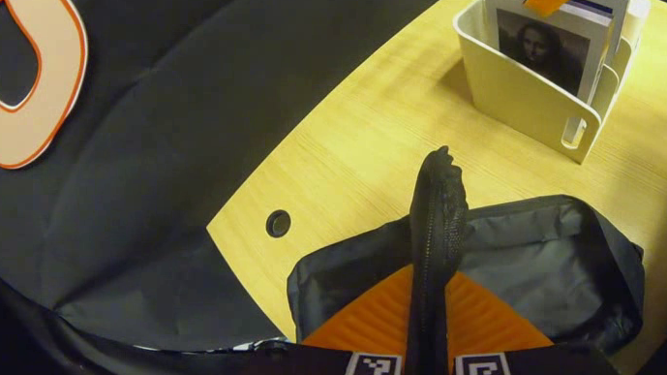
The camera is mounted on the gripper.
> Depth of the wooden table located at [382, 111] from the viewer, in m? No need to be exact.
Around 0.55 m.
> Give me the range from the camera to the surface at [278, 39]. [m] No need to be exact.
Around 0.44 m.
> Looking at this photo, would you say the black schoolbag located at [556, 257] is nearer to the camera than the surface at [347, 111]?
Yes.
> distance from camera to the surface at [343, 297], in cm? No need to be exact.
Around 38 cm.
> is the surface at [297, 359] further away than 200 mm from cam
No.
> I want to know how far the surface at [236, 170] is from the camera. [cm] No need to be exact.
Around 60 cm.
